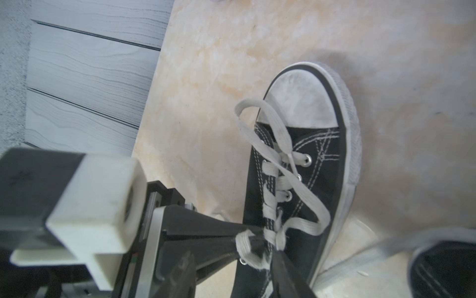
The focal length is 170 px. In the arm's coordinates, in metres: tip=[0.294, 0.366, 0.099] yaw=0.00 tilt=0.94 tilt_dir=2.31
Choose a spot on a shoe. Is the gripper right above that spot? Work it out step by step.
Shoe: pixel (305, 138)
Going straight down, the gripper lands at: (297, 228)
Gap right in the image ≈ 0.024 m
Gap up in the image ≈ 0.069 m
Image right, in the arm's axes = (cos(yaw), sin(yaw)) = (cos(0.00), sin(0.00)) = (1.000, 0.000)
Image up, in the arm's axes = (-sin(yaw), cos(yaw)) = (0.000, 1.000)
Move = gap right × image right + gap up × image up = 0.024 × (1.000, 0.000) + 0.069 × (0.000, 1.000) = (0.024, 0.069) m
Target = tip + move = (0.294, 0.366) + (0.024, 0.069) = (0.318, 0.435) m
Distance to move = √(0.024² + 0.069²) = 0.073 m
Lined up (within 0.02 m)? 0.073 ≥ 0.02, so no
